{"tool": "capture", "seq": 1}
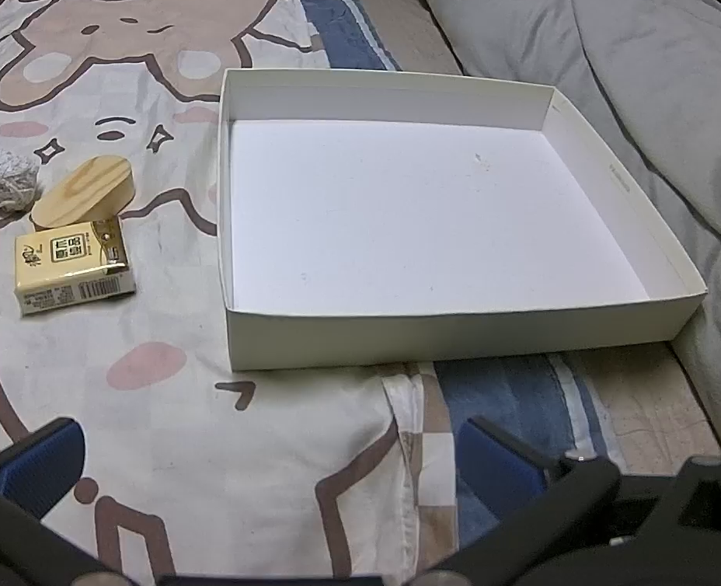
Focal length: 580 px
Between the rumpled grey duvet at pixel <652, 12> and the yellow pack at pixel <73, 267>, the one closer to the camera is the yellow pack.
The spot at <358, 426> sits 11.6 inches from the camera.
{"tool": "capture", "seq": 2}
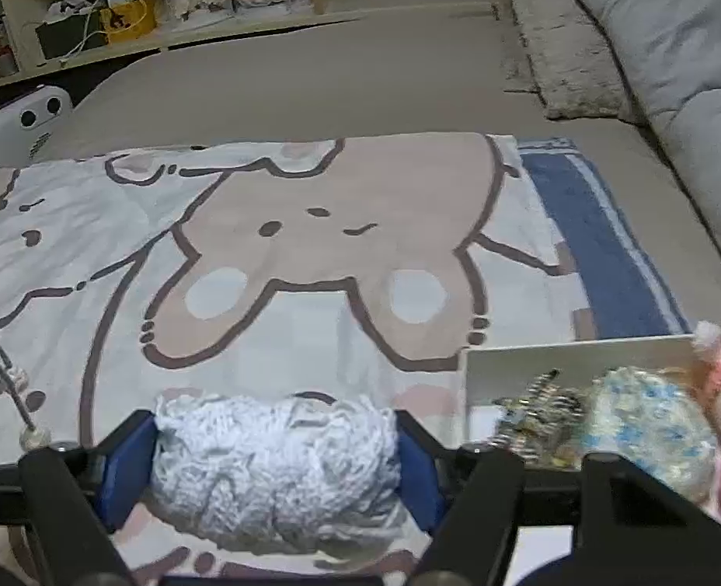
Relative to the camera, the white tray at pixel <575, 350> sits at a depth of 13.3 inches.
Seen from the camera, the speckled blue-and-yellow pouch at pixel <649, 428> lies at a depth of 11.9 inches.
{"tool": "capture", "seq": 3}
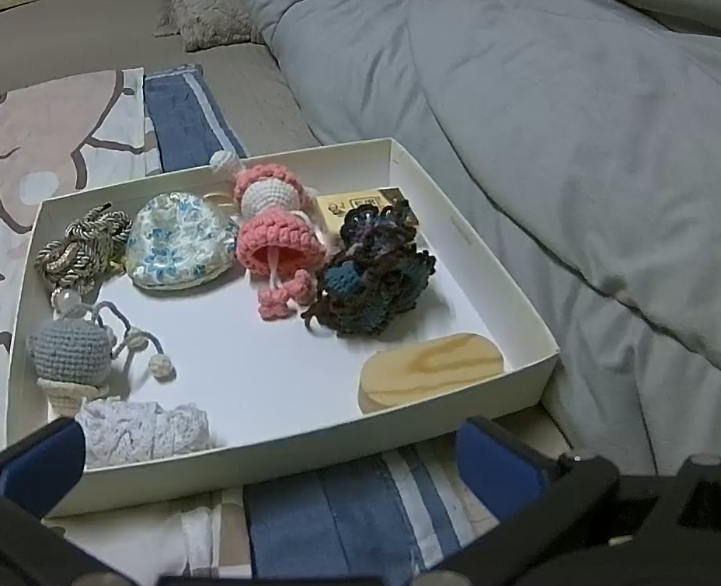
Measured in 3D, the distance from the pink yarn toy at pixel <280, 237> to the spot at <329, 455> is 6.5 inches.
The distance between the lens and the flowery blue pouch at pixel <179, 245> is 16.5 inches.
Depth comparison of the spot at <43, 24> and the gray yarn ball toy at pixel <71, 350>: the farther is the spot at <43, 24>.
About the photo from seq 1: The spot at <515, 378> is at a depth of 13.4 inches.
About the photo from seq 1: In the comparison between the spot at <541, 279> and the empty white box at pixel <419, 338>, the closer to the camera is the empty white box at pixel <419, 338>.
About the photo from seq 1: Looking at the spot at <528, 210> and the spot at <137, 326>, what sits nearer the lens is the spot at <137, 326>.
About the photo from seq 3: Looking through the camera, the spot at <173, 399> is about 13.6 inches away.
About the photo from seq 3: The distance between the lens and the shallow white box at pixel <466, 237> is 16.4 inches.
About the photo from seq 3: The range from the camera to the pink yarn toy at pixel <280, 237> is 15.8 inches.
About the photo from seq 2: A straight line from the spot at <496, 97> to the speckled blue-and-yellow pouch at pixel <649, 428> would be 24.2 inches long.
